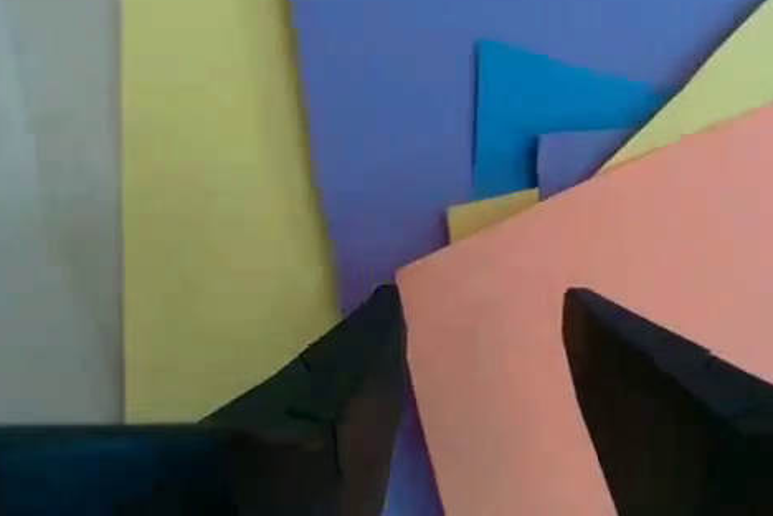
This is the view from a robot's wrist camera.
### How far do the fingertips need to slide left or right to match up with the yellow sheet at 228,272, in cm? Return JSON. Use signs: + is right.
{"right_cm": -5.5}

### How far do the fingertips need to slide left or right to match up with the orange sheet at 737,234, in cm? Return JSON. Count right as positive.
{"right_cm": 10.0}

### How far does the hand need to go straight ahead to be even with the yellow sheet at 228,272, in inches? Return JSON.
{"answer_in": 0.3}

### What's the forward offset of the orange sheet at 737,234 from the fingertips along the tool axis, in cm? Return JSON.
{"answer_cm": 8.8}

